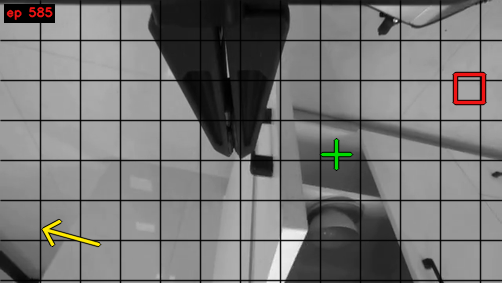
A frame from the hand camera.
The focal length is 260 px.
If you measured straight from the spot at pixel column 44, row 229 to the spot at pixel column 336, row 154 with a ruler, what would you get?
Roughly 172.6 cm.
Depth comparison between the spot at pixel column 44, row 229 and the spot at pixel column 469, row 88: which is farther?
the spot at pixel column 44, row 229
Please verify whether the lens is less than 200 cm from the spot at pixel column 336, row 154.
Yes
